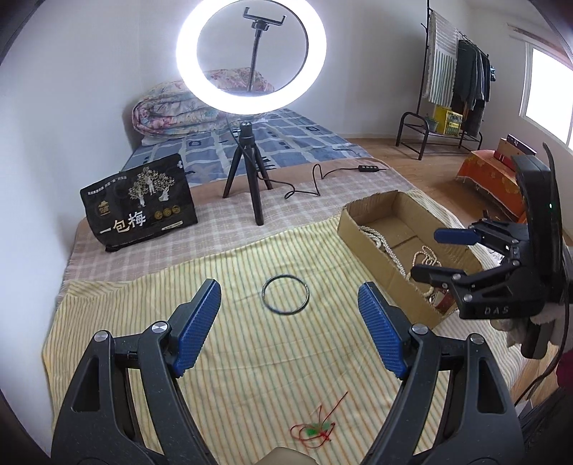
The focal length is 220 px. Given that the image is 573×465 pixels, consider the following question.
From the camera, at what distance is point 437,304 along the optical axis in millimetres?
270

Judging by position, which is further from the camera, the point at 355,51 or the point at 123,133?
the point at 355,51

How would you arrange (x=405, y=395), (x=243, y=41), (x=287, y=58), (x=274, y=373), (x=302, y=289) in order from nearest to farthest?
1. (x=405, y=395)
2. (x=274, y=373)
3. (x=302, y=289)
4. (x=243, y=41)
5. (x=287, y=58)

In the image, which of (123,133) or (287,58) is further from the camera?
(287,58)

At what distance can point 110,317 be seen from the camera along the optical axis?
0.247m

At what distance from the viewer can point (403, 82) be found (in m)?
1.643

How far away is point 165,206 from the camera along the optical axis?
1.271ft

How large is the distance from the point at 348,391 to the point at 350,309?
122 millimetres

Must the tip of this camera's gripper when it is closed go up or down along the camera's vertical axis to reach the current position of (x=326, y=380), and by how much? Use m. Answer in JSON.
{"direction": "down", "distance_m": 0.154}

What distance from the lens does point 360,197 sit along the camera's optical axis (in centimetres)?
52.4

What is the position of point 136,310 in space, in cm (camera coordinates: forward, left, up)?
(27.0, 23.8, -13.4)

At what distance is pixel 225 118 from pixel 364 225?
93.0 cm

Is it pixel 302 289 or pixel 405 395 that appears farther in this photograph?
pixel 302 289

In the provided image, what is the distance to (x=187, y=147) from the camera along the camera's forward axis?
83.9cm

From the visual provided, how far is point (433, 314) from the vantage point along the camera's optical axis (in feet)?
0.729

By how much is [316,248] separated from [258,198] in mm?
154

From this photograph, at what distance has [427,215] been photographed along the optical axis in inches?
14.91

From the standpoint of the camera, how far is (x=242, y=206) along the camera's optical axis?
1.593 feet

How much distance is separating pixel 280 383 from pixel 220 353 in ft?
0.282

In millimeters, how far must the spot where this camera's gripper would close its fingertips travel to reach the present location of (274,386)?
179

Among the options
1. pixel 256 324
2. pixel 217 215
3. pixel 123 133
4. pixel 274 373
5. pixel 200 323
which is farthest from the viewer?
pixel 123 133

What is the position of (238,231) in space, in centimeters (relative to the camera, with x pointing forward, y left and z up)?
(42.1, 9.4, -1.2)

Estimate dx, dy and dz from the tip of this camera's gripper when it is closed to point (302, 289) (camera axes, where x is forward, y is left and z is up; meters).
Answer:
(0.195, -0.023, -0.062)

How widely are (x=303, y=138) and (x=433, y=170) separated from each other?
50.36 inches

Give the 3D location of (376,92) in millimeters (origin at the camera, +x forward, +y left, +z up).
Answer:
(1659, -824, 1238)

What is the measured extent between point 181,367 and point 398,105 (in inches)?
96.90

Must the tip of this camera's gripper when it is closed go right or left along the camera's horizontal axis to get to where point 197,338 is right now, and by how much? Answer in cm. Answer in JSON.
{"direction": "left", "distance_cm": 3.8}
